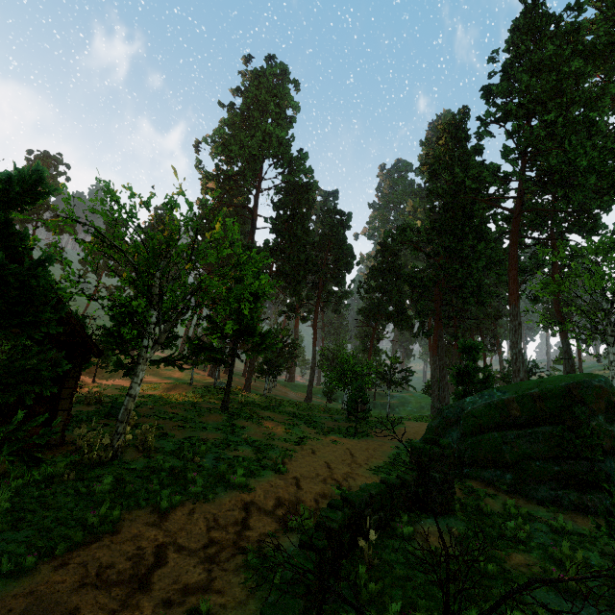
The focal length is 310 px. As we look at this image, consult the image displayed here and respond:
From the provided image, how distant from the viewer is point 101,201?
345 inches

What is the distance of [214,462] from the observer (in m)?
12.1

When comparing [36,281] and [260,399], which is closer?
[36,281]

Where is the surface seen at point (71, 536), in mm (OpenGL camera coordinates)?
(-4756, -4620, -6199)

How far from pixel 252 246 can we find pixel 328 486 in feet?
113

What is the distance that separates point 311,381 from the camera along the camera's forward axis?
41594 millimetres

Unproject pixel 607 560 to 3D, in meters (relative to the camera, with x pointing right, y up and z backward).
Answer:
(7.87, -6.64, -8.06)

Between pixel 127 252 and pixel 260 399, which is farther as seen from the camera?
pixel 260 399

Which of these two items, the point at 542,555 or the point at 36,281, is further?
the point at 542,555

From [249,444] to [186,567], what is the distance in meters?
9.24

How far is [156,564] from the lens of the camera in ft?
20.2

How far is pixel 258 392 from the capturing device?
4025cm

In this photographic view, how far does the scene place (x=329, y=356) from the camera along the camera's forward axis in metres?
47.9

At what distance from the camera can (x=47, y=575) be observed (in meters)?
5.21

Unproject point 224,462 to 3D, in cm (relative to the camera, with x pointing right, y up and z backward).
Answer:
(-327, -611, -1210)

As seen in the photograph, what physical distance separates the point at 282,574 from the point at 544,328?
219 ft

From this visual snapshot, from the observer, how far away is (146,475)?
9.67 metres

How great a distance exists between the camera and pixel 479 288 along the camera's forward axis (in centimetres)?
3162

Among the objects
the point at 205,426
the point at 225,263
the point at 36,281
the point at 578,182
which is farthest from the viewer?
the point at 225,263

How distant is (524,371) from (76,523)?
3065 centimetres

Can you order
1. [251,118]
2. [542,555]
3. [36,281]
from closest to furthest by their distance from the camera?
[36,281] < [542,555] < [251,118]

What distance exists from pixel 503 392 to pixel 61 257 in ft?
56.0

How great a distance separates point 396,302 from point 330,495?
33103 millimetres
